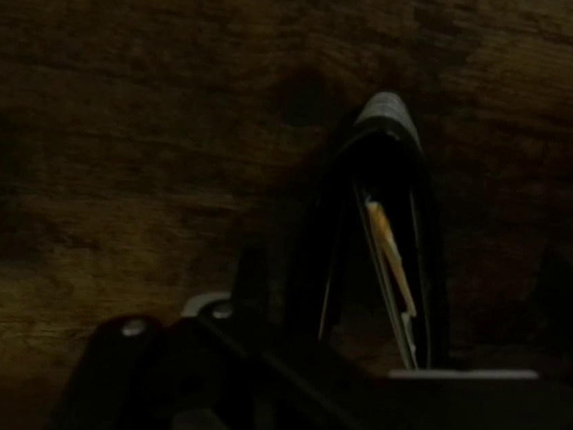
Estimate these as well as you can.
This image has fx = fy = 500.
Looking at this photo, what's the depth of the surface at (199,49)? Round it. 21 cm.
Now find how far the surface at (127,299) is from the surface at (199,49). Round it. 12 cm.
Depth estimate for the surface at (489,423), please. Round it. 8 cm.
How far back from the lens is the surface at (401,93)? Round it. 22 cm.
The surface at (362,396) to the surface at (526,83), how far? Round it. 19 cm.
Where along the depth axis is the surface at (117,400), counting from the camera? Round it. 9 cm.
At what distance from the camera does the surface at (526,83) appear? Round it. 22 cm.
